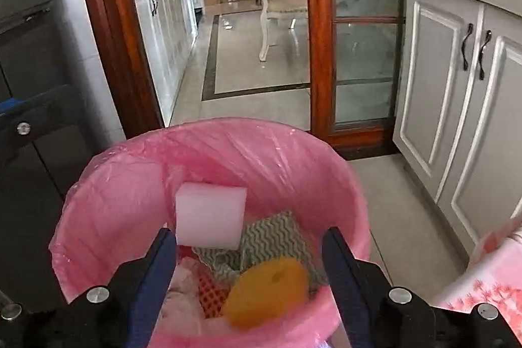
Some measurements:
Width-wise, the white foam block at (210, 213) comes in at 7 centimetres.
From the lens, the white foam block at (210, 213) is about 30 centimetres away.
